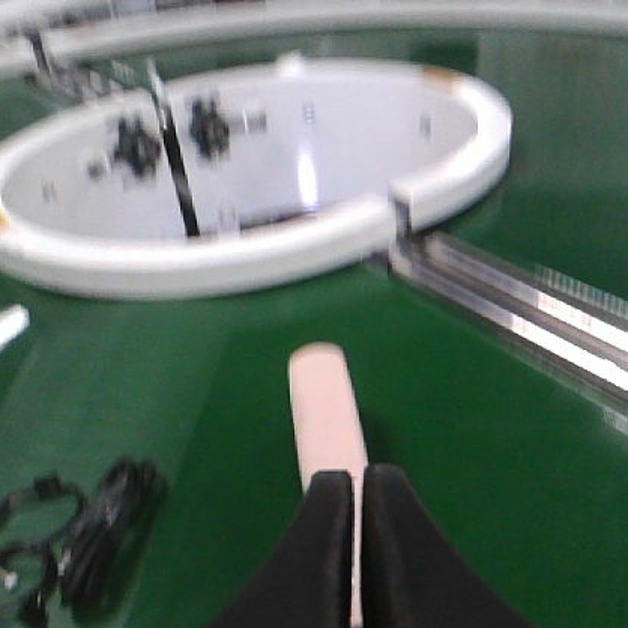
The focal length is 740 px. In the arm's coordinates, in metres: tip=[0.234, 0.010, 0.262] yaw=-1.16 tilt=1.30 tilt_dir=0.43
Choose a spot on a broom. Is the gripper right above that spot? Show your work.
Broom: pixel (325, 413)
Going straight down, the gripper lands: below the image
Gap right in the image ≈ -0.027 m
Gap up in the image ≈ 0.241 m
Image right, in the arm's axes = (cos(yaw), sin(yaw)) = (cos(-1.16), sin(-1.16)) = (0.399, -0.917)
Image up, in the arm's axes = (-sin(yaw), cos(yaw)) = (0.917, 0.399)
Move = gap right × image right + gap up × image up = -0.027 × (0.399, -0.917) + 0.241 × (0.917, 0.399) = (0.210, 0.121) m
New position = tip + move = (0.234, 0.010) + (0.210, 0.121) = (0.444, 0.131) m
Distance to move = √(0.210² + 0.121²) = 0.242 m
Lined up (within 0.02 m)? 0.242 ≥ 0.02, so no
